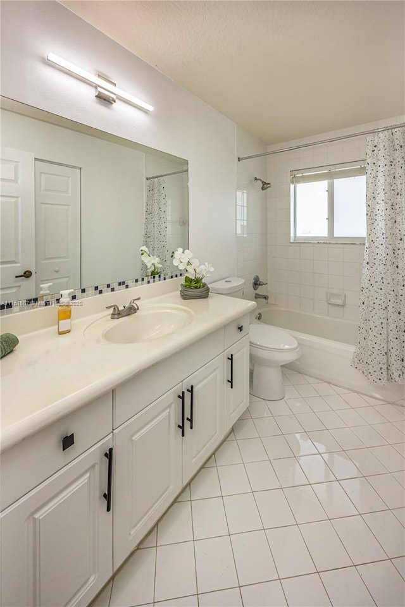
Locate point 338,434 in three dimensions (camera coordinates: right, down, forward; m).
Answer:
(0.87, 0.84, 1.81)

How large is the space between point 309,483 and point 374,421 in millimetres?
788

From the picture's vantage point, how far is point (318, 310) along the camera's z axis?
3035 millimetres

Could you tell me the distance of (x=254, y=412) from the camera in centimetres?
205

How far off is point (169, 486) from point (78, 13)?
209 centimetres

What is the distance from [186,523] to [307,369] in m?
1.67

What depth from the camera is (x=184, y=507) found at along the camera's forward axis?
52.4 inches

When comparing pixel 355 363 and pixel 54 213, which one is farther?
pixel 355 363

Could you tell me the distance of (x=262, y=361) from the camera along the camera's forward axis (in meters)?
2.15

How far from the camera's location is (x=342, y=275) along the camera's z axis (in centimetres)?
285

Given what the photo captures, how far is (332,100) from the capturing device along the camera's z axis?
214 cm

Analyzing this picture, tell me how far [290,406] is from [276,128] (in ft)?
8.13

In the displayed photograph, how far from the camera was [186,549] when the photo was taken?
1.15 meters

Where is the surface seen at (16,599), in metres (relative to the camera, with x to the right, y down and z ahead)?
(-0.44, 0.69, 0.67)

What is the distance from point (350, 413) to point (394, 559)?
0.98 m

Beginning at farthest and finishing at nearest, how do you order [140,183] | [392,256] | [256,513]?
1. [392,256]
2. [140,183]
3. [256,513]

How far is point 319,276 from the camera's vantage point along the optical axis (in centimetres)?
300

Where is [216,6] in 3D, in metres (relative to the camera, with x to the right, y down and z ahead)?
(0.06, -1.33, 1.27)

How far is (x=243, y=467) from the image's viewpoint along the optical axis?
156cm

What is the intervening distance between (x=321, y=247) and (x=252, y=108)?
1464 mm

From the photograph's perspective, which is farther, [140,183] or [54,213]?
[140,183]

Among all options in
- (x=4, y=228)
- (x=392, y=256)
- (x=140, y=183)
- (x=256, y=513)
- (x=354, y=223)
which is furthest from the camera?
(x=354, y=223)

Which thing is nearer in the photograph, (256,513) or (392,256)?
(256,513)
